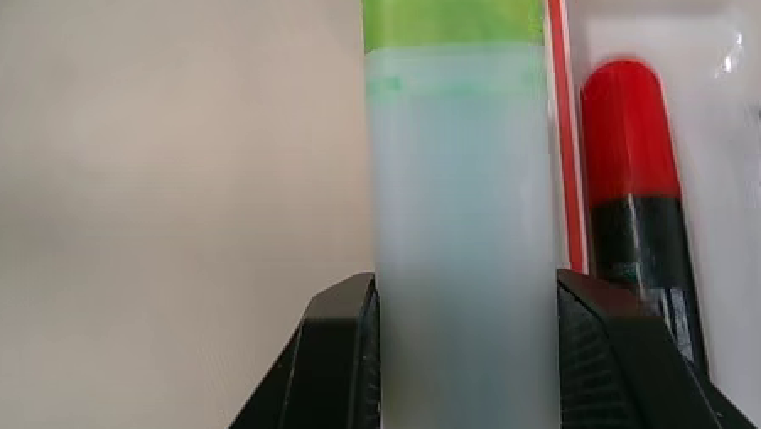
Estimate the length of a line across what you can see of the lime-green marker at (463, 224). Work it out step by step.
Real size ~ 2.4 cm
Opposite edges: (376, 229), (553, 220)
Size in pixels = sqrt((553 - 376)**2 + (229 - 220)**2) = 177 px
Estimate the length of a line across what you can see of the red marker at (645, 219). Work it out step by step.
Real size ~ 1.9 cm
Opposite edges: (591, 227), (683, 214)
Size in pixels = sqrt((683 - 591)**2 + (227 - 214)**2) = 93 px
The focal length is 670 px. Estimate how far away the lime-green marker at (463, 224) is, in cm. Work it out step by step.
Distance from the camera = focal length * real size / size in pixels = 670 * 2.4 / 177 = 9.1 cm
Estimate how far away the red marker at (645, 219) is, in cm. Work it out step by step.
Distance from the camera = focal length * real size / size in pixels = 670 * 1.9 / 93 = 13.7 cm
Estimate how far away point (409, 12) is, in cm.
8.5
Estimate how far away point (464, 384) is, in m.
0.085
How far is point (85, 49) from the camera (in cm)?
17.2
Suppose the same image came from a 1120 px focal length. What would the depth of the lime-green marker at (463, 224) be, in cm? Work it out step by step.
Distance from the camera = focal length * real size / size in pixels = 1120 * 2.4 / 177 = 15.2 cm
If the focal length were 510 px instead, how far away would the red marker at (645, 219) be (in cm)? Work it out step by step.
Distance from the camera = focal length * real size / size in pixels = 510 * 1.9 / 93 = 10.4 cm
